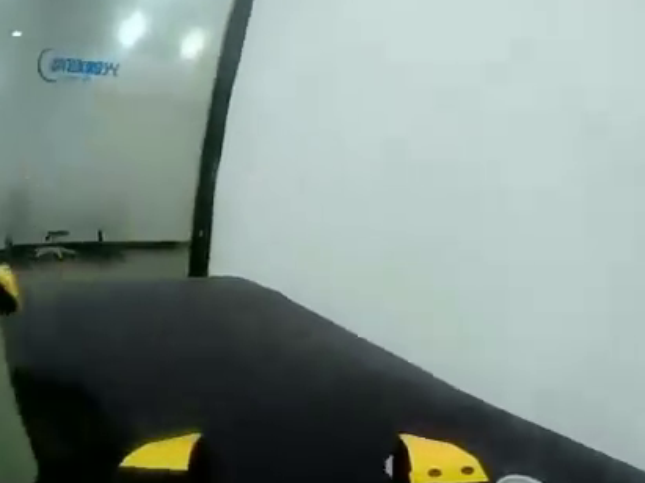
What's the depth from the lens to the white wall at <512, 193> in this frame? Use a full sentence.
The white wall at <512, 193> is at a depth of 37.2 centimeters.
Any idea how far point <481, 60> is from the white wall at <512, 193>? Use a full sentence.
The Euclidean distance from point <481, 60> to the white wall at <512, 193> measures 20.6 centimeters.
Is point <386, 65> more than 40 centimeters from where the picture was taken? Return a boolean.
true
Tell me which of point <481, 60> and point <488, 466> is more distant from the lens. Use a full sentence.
Out of point <481, 60> and point <488, 466>, the one further from the camera is point <481, 60>.
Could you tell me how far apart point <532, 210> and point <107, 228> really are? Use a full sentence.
A straight line from point <532, 210> to point <107, 228> would be 94.7 centimeters long.
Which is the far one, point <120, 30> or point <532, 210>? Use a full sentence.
Of point <120, 30> and point <532, 210>, the more remote from the camera is point <120, 30>.
